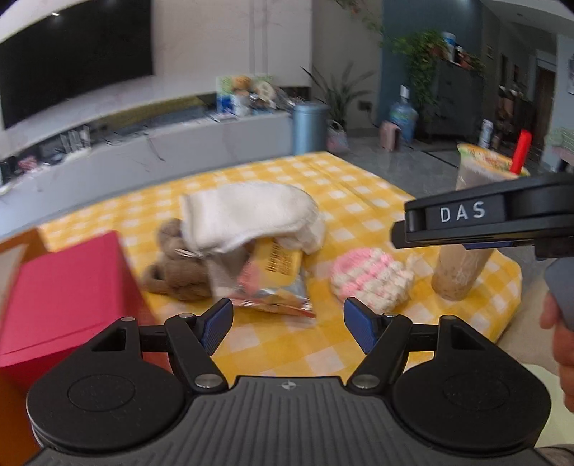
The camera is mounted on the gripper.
<question>Find out if the mitt at (248, 215) is farther than 0.1 m from the camera
True or false?</question>
<answer>true</answer>
<question>depth of the spot at pixel (448, 117)</question>
<answer>about 2.293 m</answer>
<question>I need to know which of the snack packet at (273, 283) and the red box at (61, 290) is farther from the camera.</question>
<answer>the snack packet</answer>
<question>Could you check which is nearer to the camera, the spot at pixel (379, 166) or the plush at (179, 269)?</question>
<answer>the plush at (179, 269)</answer>
